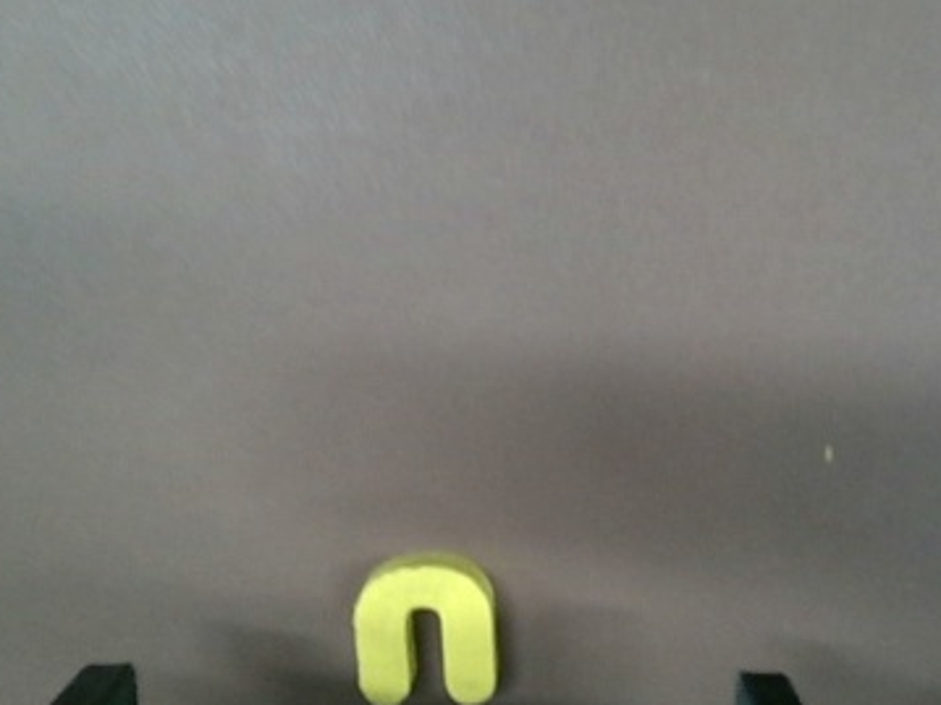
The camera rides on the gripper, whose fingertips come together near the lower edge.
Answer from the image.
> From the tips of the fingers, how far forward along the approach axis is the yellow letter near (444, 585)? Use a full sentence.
In the pointing direction, the distance still to close between the jaws and the yellow letter near (444, 585) is 0.3 inches.
